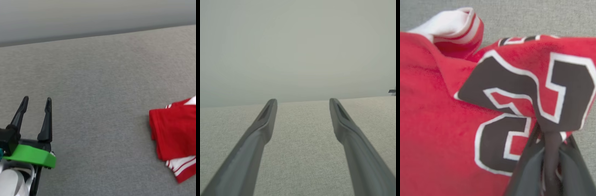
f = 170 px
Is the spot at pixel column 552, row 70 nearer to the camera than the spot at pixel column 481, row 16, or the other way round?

The spot at pixel column 552, row 70.

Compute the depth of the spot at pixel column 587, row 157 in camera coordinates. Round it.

14 cm.

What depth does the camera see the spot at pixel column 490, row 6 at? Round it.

19 cm.

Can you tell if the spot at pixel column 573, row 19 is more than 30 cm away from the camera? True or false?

False.

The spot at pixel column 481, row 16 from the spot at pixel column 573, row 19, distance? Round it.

10 cm.

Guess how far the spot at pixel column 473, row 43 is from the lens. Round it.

14 cm.

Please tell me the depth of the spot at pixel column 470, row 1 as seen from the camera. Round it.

20 cm.

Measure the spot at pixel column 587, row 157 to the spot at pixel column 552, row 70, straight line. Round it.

12 cm.

